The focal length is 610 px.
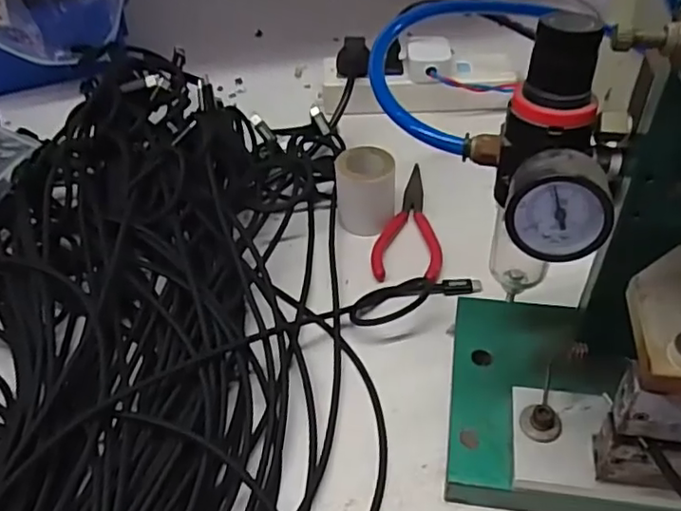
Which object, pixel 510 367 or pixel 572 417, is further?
pixel 510 367

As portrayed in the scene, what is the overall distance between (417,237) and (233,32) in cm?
39.2

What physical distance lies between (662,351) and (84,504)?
0.25 m

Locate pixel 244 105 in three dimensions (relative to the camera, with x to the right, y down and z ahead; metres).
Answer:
(-0.089, -0.139, 0.569)

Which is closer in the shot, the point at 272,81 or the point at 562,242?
the point at 562,242

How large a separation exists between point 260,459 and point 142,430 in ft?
0.20

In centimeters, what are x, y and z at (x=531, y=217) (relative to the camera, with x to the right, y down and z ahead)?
(7.8, -1.5, 24.5)

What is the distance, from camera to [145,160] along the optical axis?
1.373 ft

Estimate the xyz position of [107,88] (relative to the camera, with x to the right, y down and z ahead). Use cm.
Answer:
(-16.1, -11.6, 43.0)

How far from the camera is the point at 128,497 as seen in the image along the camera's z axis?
28.1 cm

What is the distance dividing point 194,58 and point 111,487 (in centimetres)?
48.3

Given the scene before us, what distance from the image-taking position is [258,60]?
0.64 m

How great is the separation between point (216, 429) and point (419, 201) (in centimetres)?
22.9

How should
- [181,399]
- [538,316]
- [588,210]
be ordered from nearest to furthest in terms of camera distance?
[588,210] → [181,399] → [538,316]

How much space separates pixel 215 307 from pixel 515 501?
0.19 meters

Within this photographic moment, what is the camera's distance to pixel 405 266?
16.01 inches

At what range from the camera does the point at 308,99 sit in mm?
572

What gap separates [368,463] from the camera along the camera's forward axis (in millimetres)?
310

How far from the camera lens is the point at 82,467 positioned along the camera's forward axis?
0.944 feet

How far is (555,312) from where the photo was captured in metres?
0.35

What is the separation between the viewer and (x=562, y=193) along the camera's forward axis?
9.30 inches

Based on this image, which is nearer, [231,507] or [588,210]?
[588,210]

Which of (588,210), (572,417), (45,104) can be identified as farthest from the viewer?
(45,104)
